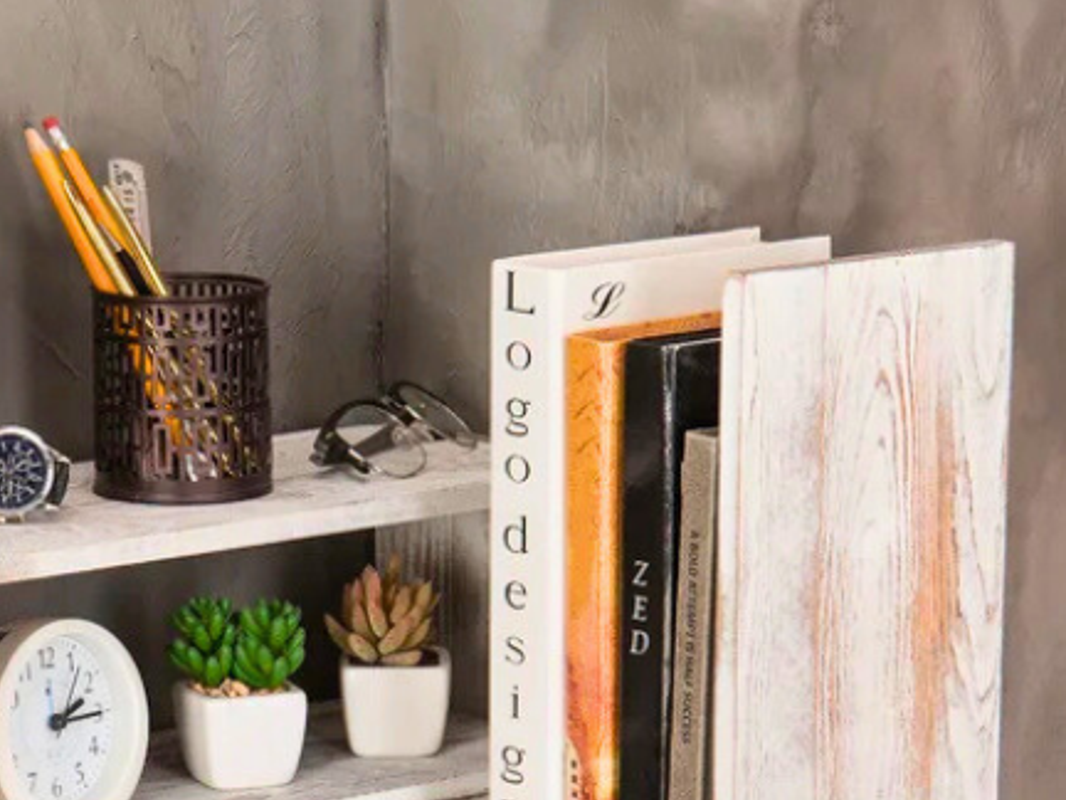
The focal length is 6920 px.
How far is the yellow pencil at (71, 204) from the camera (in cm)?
301.5
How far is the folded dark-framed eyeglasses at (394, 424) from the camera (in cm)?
308.1
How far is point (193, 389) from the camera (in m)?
2.99
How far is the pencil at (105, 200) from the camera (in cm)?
302.4
